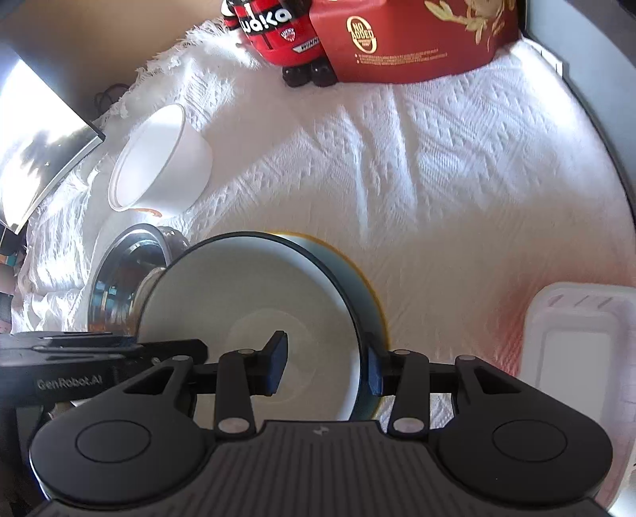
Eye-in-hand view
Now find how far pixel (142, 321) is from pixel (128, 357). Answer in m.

I get 0.023 m.

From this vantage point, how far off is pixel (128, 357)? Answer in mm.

I'd estimate 131 mm.

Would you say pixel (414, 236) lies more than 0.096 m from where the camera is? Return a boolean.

true

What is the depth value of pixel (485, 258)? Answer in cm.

Its depth is about 20.1 cm.

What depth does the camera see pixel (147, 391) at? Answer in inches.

2.7 in from the camera.

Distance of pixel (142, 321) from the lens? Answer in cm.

Roughly 14.6 cm.

